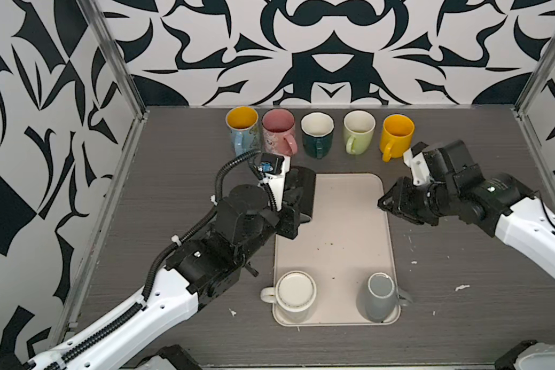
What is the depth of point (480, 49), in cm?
113.5
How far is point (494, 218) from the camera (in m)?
0.55
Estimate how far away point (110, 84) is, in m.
1.14
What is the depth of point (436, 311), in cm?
85.4
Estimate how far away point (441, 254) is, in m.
0.94
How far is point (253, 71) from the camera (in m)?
1.18
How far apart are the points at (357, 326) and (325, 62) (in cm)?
70.0
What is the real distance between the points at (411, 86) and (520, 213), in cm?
74.0
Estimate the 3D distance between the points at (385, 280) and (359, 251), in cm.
15.3
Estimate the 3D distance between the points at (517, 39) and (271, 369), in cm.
102.0
